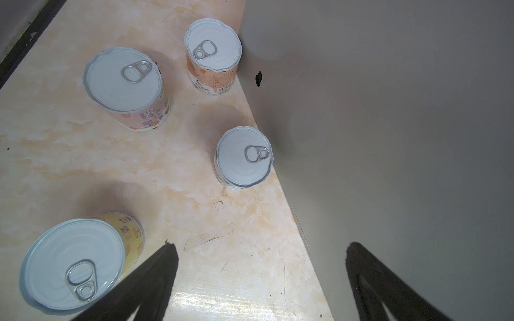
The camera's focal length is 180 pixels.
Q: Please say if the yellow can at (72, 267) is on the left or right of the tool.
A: Left.
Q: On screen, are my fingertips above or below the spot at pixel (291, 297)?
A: Above.
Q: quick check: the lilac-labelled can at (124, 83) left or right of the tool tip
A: Left.
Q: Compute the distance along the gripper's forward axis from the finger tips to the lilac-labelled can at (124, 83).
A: Around 15.2 cm.
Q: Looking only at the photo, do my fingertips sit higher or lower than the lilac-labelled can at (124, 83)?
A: Lower.
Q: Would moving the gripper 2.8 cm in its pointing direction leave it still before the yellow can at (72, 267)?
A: Yes.
